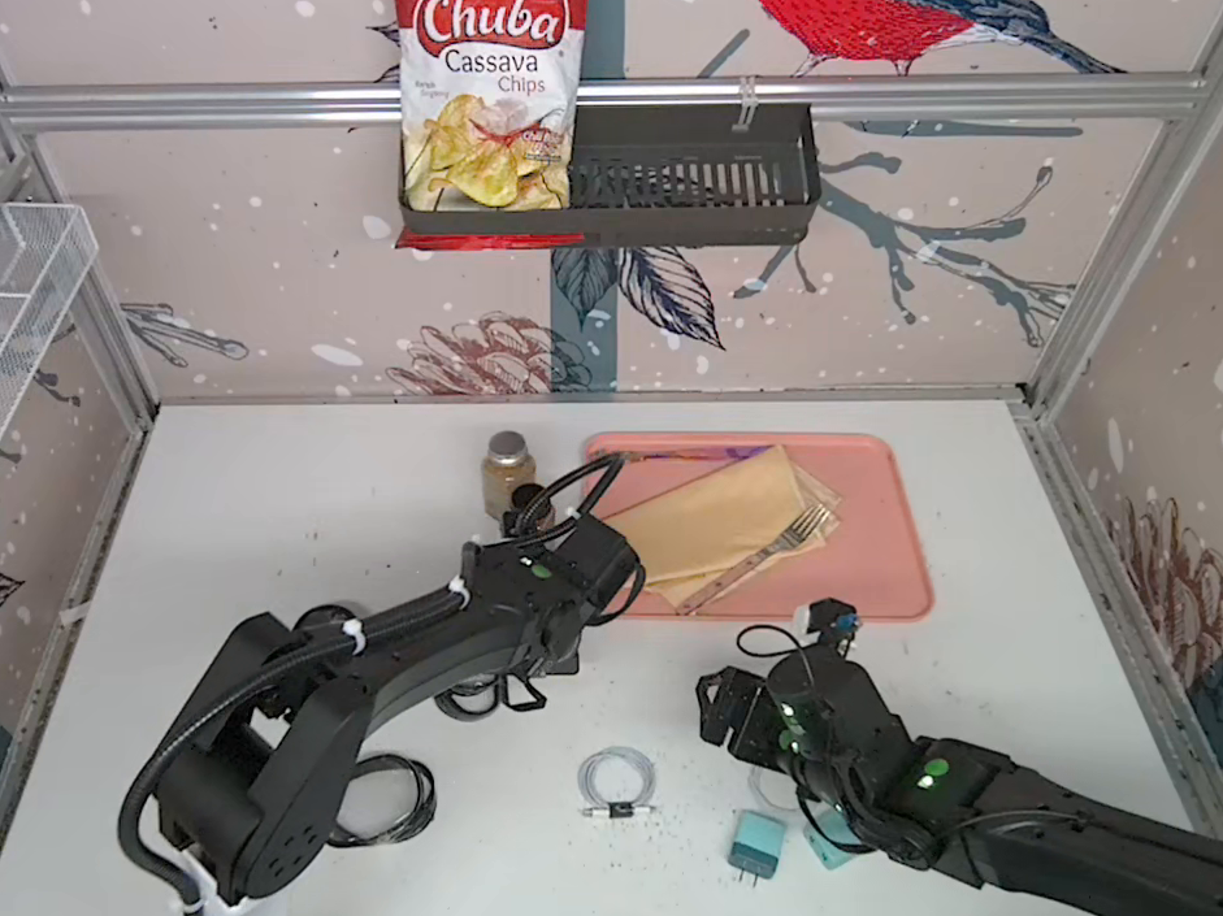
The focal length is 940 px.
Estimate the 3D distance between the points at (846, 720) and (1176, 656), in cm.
62.4
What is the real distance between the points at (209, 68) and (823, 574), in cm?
83.1
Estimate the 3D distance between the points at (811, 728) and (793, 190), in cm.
54.8
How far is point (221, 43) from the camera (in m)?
0.916
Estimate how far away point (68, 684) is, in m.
0.988
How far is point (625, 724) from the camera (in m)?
0.941
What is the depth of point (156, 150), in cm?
100.9
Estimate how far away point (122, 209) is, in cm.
105.9
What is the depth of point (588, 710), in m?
0.960
